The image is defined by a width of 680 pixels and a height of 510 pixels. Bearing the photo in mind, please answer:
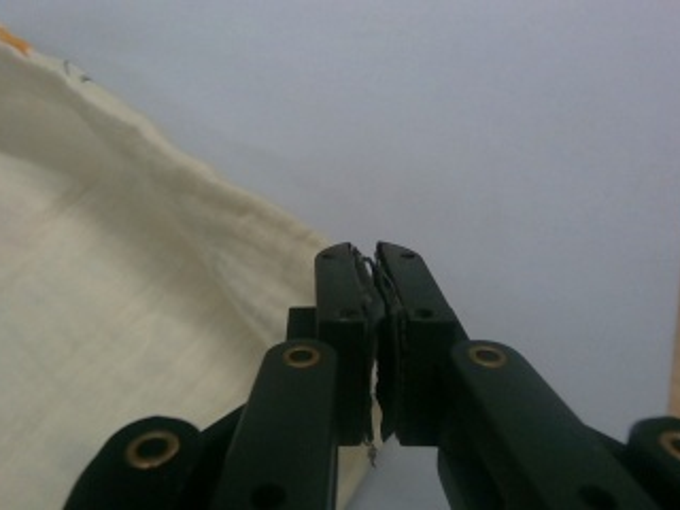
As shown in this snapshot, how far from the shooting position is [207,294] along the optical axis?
173 millimetres

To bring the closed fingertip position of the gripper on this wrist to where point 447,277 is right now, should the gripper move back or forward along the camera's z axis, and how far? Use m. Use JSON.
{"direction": "forward", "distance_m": 0.065}

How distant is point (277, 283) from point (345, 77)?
0.453 feet

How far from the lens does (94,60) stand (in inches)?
10.45

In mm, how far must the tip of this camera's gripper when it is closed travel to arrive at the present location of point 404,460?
66

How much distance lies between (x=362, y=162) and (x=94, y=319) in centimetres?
12.9

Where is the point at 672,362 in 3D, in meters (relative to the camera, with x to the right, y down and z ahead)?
(0.122, 0.039, 0.173)

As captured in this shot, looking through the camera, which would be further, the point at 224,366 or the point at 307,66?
the point at 307,66

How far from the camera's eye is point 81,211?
0.641ft

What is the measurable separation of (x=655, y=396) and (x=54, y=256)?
0.740ft

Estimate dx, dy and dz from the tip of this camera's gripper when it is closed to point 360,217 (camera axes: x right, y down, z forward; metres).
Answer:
(0.003, -0.022, 0.081)

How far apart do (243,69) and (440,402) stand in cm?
22.9

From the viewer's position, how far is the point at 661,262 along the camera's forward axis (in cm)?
17.9

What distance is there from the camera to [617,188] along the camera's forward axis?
0.651 feet

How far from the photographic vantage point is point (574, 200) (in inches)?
7.69

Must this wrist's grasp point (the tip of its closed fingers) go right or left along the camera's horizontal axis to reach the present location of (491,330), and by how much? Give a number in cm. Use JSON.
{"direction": "right", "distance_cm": 4.9}

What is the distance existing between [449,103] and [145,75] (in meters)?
0.168

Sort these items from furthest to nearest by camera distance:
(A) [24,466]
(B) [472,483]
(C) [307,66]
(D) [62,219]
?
(C) [307,66] → (D) [62,219] → (A) [24,466] → (B) [472,483]

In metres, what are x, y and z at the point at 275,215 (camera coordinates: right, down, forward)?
(-0.024, -0.014, 0.167)

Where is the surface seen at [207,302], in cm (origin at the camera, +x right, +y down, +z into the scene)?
(-5.0, 1.8, 17.1)

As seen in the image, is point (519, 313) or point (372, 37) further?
point (372, 37)

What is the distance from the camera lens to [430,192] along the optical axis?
0.657ft

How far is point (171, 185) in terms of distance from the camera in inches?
7.18

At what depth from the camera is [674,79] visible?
0.234m

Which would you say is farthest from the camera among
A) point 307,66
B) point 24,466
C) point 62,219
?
point 307,66

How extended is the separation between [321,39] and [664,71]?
17.9cm
